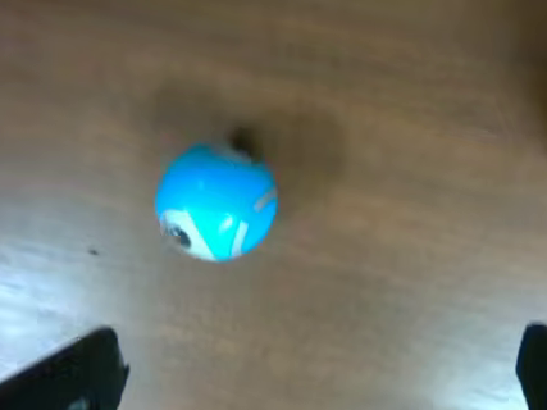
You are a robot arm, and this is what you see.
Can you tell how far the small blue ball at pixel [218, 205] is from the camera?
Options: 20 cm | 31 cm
20 cm
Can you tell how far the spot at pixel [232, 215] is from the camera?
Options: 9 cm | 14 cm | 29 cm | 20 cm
20 cm
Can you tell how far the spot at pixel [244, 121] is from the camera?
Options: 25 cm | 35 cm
25 cm
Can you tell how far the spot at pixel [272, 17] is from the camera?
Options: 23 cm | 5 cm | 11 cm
23 cm
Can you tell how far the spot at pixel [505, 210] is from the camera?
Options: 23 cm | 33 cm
23 cm
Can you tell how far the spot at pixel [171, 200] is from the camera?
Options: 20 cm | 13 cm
20 cm
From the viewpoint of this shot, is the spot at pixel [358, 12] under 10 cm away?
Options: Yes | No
No
